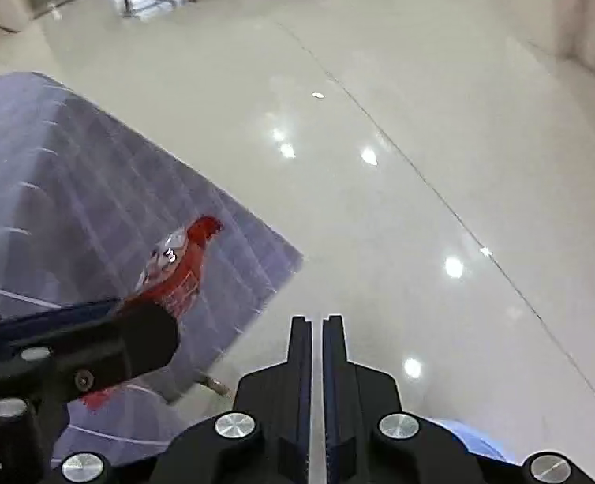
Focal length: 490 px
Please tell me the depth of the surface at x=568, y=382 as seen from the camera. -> 29.7 inches.
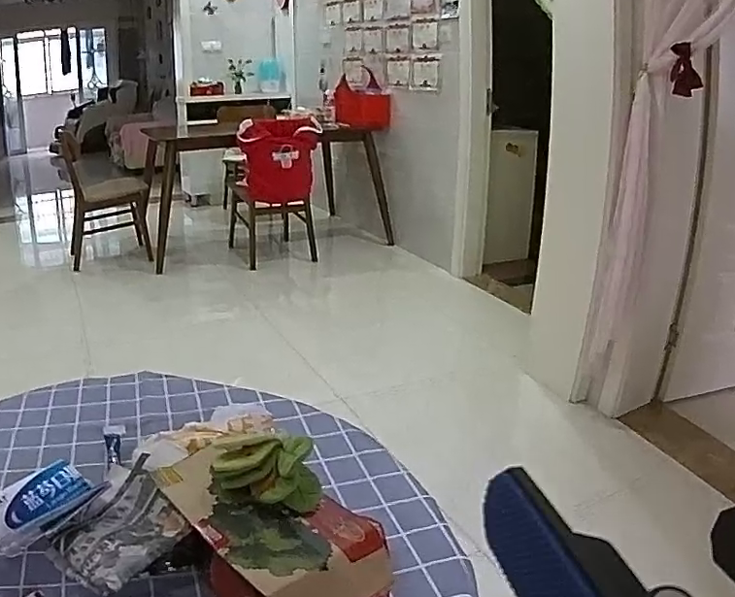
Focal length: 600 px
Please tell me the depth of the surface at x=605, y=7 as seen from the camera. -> 61.7 inches.
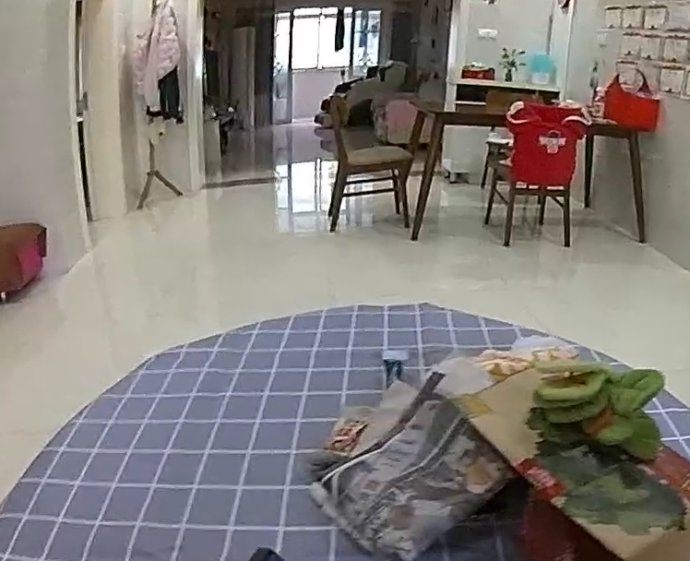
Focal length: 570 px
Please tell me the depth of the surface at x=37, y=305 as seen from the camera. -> 102.4 inches.
